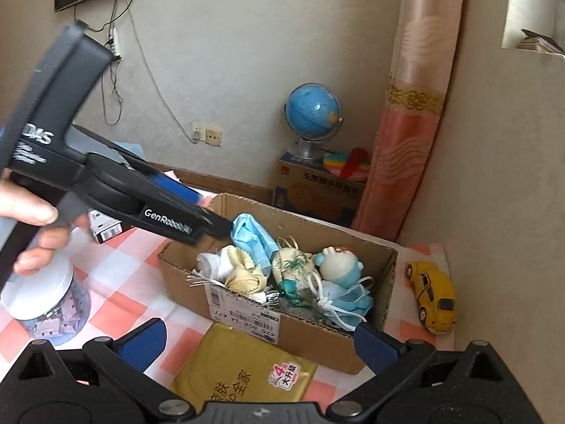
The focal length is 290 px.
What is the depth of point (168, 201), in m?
0.15
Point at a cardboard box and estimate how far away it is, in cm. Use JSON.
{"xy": [326, 346], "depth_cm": 25.0}
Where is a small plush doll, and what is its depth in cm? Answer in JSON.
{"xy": [340, 266], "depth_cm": 30.6}
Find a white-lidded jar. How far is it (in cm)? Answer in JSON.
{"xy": [50, 301], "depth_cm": 23.4}
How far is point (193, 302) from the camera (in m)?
0.30
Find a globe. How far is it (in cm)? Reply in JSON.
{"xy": [311, 108], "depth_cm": 89.1}
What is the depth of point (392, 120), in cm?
63.3
